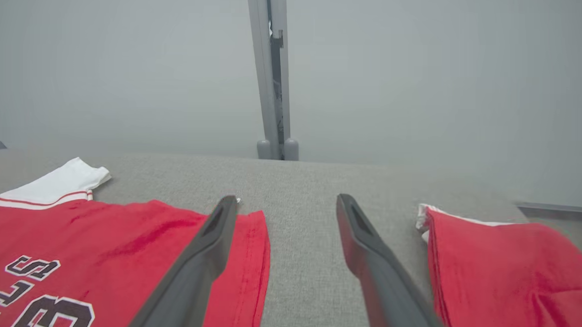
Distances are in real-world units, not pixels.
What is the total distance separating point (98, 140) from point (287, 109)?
0.608m

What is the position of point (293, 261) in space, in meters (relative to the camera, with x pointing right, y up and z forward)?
(0.003, -0.099, 0.244)

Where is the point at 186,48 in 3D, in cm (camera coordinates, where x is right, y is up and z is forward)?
(-23.8, 26.2, 56.7)

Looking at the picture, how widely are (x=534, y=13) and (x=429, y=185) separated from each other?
0.404 metres

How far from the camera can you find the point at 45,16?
55.6 cm

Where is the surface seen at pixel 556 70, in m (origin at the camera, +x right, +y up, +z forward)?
(0.526, 0.185, 0.487)

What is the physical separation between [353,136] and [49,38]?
2.618 ft

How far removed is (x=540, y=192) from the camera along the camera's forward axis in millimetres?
650

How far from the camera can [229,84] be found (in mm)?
603

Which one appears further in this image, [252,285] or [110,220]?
[110,220]

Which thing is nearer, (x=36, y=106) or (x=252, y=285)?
(x=252, y=285)

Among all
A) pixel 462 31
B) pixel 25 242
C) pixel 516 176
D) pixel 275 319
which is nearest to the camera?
pixel 275 319

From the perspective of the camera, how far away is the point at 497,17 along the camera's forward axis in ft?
1.512

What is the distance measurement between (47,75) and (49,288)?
707 millimetres

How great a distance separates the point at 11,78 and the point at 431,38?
108.2 cm

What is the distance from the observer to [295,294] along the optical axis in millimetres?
216

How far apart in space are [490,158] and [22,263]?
878mm

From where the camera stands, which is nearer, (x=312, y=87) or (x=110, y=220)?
(x=110, y=220)

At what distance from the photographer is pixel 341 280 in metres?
0.228

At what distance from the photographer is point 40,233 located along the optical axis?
263mm

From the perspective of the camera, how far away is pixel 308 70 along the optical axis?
1.871ft

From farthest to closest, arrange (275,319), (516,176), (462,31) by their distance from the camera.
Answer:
(516,176) → (462,31) → (275,319)

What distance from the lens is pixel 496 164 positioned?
2.050ft
